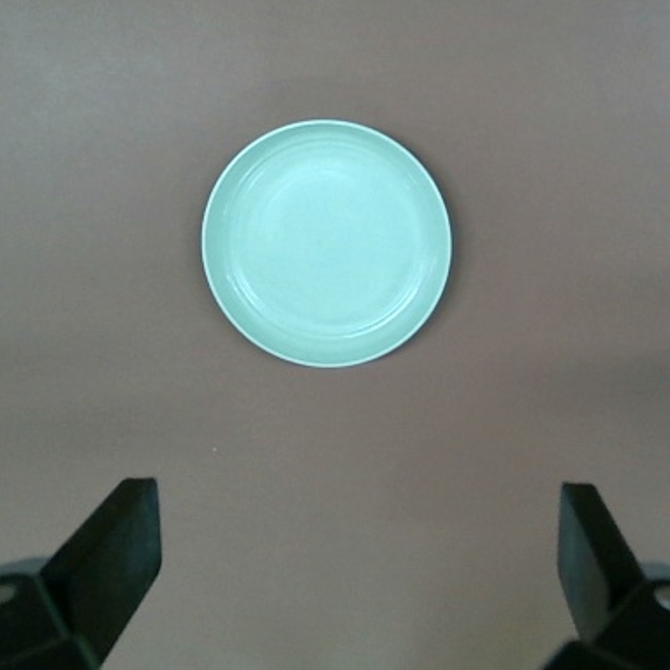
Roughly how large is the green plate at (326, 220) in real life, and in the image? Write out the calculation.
True size ≈ 19.8 cm
Edge pixels: (203, 243), (451, 243)
Size in the image = 451 − 203 = 248 px
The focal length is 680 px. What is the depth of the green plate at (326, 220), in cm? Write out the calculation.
Depth = focal length × true size ÷ size in the image = 680 × 19.8 ÷ 248 = 54.3 cm
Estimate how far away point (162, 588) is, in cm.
61.8
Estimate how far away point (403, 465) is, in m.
0.596
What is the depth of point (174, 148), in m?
0.555
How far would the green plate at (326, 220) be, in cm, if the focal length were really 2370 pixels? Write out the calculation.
Depth = focal length × true size ÷ size in the image = 2370 × 19.8 ÷ 248 = 189.2 cm
